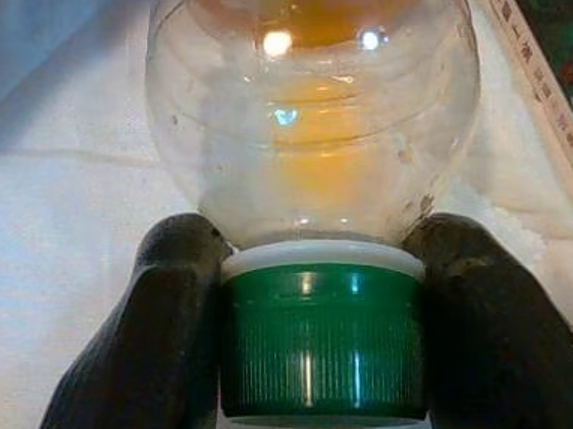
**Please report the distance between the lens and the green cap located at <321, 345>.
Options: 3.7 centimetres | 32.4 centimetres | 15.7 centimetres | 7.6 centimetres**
7.6 centimetres

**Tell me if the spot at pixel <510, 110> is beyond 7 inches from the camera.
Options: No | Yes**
No

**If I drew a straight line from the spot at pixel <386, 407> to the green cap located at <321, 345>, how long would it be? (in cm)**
1.2 centimetres

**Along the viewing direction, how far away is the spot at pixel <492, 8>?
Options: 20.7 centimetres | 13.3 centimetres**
13.3 centimetres

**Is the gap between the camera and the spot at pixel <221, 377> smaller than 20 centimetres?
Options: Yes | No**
Yes

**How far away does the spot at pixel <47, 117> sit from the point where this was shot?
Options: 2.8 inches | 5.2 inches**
5.2 inches

